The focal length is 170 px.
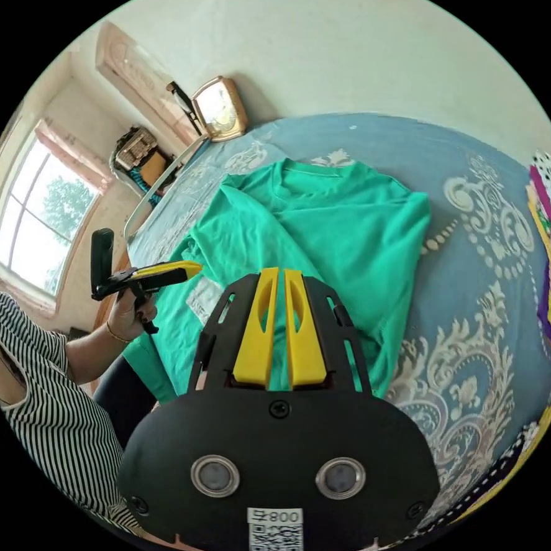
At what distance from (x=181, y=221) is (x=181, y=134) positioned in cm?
214.9

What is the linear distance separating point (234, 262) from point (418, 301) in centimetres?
41.7

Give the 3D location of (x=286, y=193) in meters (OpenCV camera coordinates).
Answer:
(0.030, -0.239, 0.472)

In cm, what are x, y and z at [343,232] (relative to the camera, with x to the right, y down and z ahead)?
(14.2, -9.2, 34.2)

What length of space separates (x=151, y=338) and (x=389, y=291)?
2.226 ft

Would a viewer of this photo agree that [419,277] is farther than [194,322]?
No

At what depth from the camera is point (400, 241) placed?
10.62 inches

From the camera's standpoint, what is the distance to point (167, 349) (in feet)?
1.447

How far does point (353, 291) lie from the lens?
11.17 inches

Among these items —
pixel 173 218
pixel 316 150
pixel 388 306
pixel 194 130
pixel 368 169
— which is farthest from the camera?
pixel 194 130

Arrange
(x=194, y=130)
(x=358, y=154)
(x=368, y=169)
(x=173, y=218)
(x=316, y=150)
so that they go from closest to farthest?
(x=368, y=169) < (x=358, y=154) < (x=316, y=150) < (x=173, y=218) < (x=194, y=130)

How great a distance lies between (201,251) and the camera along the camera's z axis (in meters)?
0.533

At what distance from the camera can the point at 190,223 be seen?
70.7 centimetres

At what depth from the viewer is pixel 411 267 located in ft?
0.810

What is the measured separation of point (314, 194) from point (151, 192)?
1.323 metres

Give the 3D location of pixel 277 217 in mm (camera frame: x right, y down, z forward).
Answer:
(6, -153, 440)

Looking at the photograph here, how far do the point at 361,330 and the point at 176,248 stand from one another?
0.672 metres

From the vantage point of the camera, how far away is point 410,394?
0.183 metres

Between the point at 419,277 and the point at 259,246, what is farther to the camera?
the point at 259,246

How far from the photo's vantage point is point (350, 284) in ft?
0.958

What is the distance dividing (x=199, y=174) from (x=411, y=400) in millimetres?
1358

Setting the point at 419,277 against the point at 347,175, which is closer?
the point at 419,277

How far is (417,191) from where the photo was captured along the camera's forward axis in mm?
299
